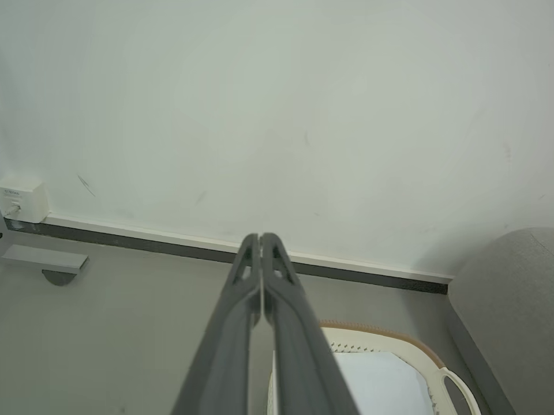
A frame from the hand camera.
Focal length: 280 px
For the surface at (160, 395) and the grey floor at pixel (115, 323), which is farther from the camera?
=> The grey floor at pixel (115, 323)
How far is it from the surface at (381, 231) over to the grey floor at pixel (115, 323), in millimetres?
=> 645 millimetres
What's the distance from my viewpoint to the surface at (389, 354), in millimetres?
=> 514 millimetres
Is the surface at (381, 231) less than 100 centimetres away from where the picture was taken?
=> Yes
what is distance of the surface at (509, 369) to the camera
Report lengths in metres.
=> 0.495 metres
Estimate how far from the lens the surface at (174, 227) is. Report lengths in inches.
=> 27.1 inches
